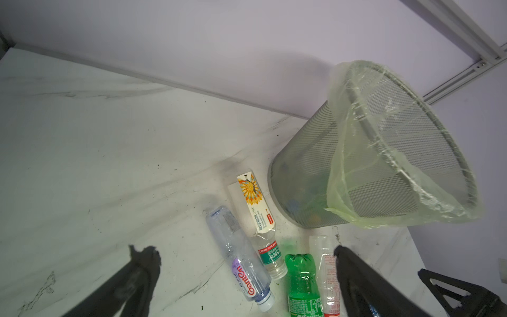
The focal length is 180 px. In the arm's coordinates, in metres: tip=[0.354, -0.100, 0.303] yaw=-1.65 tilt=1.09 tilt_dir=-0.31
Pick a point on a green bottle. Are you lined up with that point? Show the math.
Green bottle: at (305, 306)
Spot straight below the gripper: (185, 273)
Error right in the picture ≈ 0.210 m
Error up in the picture ≈ -0.048 m
Picture right, in the arm's axes = (cos(yaw), sin(yaw)) = (cos(-1.65), sin(-1.65)) = (-0.079, -0.997)
Picture up, in the arm's axes = (-sin(yaw), cos(yaw)) = (0.997, -0.079)
Move = error right × picture right + error up × picture up = 0.210 × (-0.079, -0.997) + (-0.048) × (0.997, -0.079) = (-0.064, -0.206) m
Goal = tip + move = (0.354, -0.100) + (-0.064, -0.206) = (0.290, -0.306) m
Length of the move = √((-0.064)² + (-0.206)²) = 0.216 m
Lined up (within 0.02 m)? 0.216 ≥ 0.02, so no
